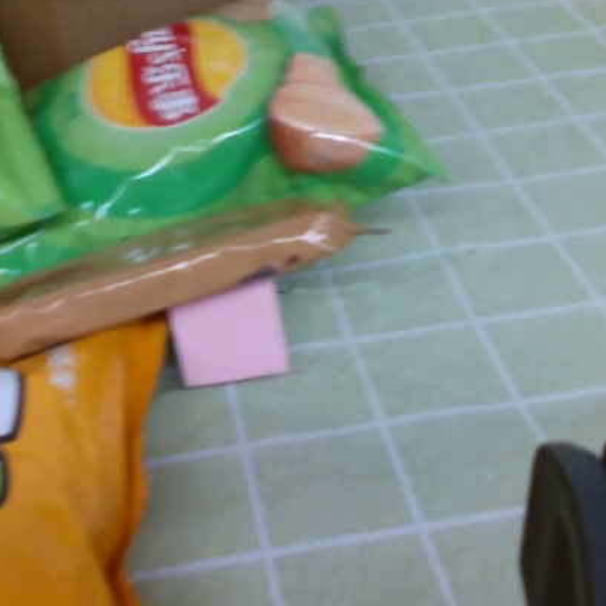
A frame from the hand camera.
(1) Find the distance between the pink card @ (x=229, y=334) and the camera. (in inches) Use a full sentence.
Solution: The pink card @ (x=229, y=334) is at a depth of 11.7 inches.
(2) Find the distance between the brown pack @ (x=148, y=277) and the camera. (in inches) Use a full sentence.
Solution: The brown pack @ (x=148, y=277) is at a depth of 11.0 inches.
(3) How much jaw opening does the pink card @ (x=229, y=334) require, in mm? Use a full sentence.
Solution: The pink card @ (x=229, y=334) has a width of 38 millimetres.
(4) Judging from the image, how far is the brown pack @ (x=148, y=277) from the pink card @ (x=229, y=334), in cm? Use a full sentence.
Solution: The straight-line distance between the brown pack @ (x=148, y=277) and the pink card @ (x=229, y=334) is 3.7 centimetres.
